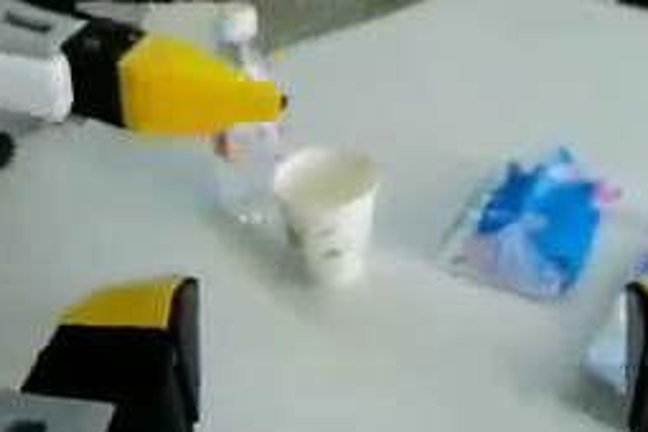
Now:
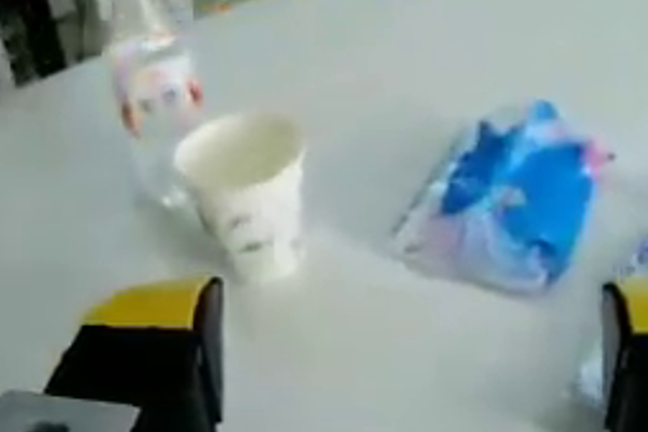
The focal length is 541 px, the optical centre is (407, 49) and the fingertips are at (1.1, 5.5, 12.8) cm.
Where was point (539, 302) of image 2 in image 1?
[555, 305]
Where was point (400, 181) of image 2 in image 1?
[444, 207]
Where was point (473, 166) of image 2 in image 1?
[504, 198]
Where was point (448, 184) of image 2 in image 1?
[482, 212]
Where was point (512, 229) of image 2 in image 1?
[538, 246]
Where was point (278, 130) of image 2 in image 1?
[359, 162]
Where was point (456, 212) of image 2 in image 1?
[492, 232]
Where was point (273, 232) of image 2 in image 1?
[348, 243]
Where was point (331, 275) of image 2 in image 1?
[388, 279]
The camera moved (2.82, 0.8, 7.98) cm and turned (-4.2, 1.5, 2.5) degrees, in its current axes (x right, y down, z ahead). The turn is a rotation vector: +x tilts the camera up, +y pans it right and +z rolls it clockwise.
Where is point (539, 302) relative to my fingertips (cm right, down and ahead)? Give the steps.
Match in image 1: (555, 305)
Lens distortion: too large to triangulate
Estimated depth ≈ 26.6 cm
Right of the camera ≈ 7.2 cm
Down from the camera ≈ 13.8 cm
From the fingertips = (right, down, depth) - fingertips = (7.2, 13.8, 26.6) - (1.1, 5.5, 12.8) = (6.1, 8.3, 13.8) cm
Between the fingers? no
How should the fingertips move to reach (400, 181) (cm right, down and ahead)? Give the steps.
Match in image 1: (444, 207)
Lens distortion: too large to triangulate
Estimated depth ≈ 36.7 cm
Right of the camera ≈ -0.5 cm
Down from the camera ≈ 9.2 cm
From the fingertips = (right, down, depth) - fingertips = (-0.5, 9.2, 36.7) - (1.1, 5.5, 12.8) = (-1.6, 3.7, 23.9) cm
Between the fingers? no
